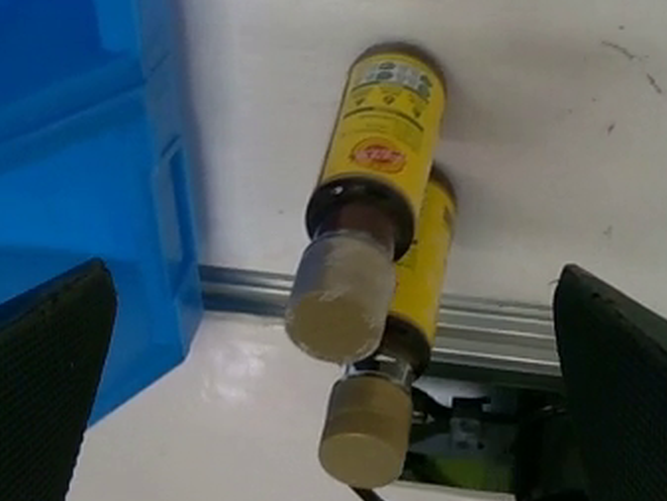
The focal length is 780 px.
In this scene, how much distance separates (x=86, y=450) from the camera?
54.6cm

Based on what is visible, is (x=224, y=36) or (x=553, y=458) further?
(x=553, y=458)

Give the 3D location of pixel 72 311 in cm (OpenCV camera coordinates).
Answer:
(-4.3, 1.0, 13.1)

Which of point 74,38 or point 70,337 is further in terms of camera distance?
point 74,38

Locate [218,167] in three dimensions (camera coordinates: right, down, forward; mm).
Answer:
(-56, -41, 379)

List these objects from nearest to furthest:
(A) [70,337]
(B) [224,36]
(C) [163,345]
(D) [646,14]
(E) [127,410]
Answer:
(A) [70,337] → (D) [646,14] → (B) [224,36] → (C) [163,345] → (E) [127,410]

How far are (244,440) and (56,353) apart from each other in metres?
0.394

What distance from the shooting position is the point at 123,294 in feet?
1.336

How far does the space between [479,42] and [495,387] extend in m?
0.203

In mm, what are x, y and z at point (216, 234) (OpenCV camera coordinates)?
(-60, -9, 407)

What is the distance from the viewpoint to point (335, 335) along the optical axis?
8.57 inches

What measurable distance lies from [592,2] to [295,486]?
0.365 m

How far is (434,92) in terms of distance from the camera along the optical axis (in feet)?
0.993

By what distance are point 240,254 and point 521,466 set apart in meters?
0.187

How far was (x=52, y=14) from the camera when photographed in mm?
311

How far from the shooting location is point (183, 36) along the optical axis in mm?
338

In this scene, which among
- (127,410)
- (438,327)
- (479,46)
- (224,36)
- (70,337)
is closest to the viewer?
(70,337)

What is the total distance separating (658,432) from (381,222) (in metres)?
0.149

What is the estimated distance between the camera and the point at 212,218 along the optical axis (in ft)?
1.313

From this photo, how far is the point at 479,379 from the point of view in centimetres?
43.0

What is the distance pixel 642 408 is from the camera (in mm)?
102

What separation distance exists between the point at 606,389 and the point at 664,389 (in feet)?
0.076

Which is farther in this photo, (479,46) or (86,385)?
(479,46)
